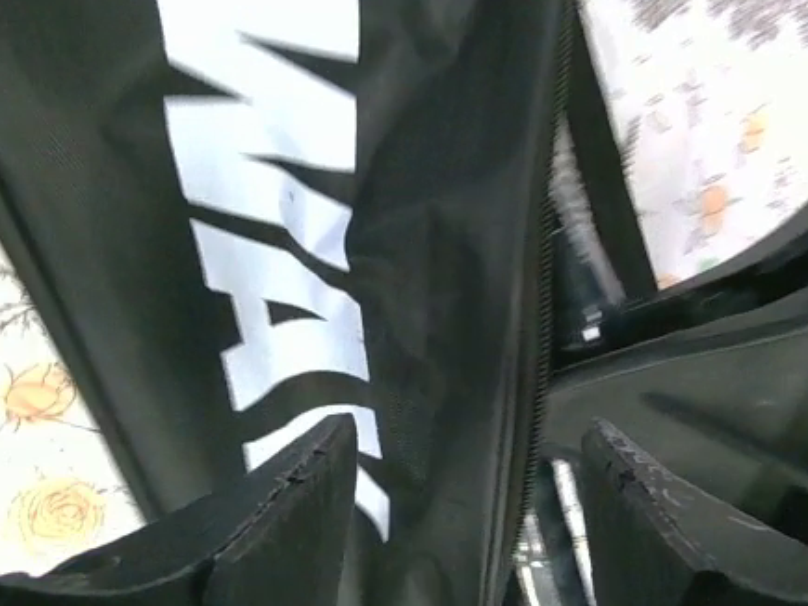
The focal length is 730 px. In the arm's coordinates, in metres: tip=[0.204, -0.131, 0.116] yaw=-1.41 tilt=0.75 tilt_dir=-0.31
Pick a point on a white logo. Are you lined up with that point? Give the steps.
White logo: pixel (225, 6)
Going straight down, the gripper lands at: (350, 339)
Error right in the image ≈ -0.034 m
Error up in the image ≈ 0.099 m
Image right, in the arm's axes = (cos(yaw), sin(yaw)) = (cos(-1.41), sin(-1.41)) = (0.160, -0.987)
Image up, in the arm's axes = (-sin(yaw), cos(yaw)) = (0.987, 0.160)
Move = error right × image right + error up × image up = -0.034 × (0.160, -0.987) + 0.099 × (0.987, 0.160) = (0.092, 0.049) m
Goal = tip + move = (0.204, -0.131) + (0.092, 0.049) = (0.296, -0.082) m
Length of the move = √(0.092² + 0.049²) = 0.104 m
Lined up (within 0.02 m)? 0.104 ≥ 0.02, so no
